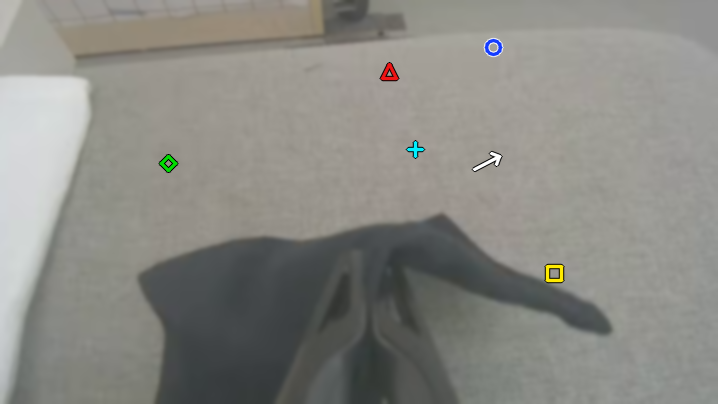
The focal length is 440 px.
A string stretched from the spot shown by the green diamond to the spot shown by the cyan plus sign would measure 14 cm.
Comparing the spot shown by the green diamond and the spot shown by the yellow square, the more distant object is the spot shown by the green diamond.
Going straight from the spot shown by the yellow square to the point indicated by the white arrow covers 7 cm.
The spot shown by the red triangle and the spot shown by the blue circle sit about 8 cm from each other.
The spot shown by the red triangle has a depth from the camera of 30 cm.
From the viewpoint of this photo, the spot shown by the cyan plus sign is 26 cm away.
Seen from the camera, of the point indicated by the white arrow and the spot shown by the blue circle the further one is the spot shown by the blue circle.
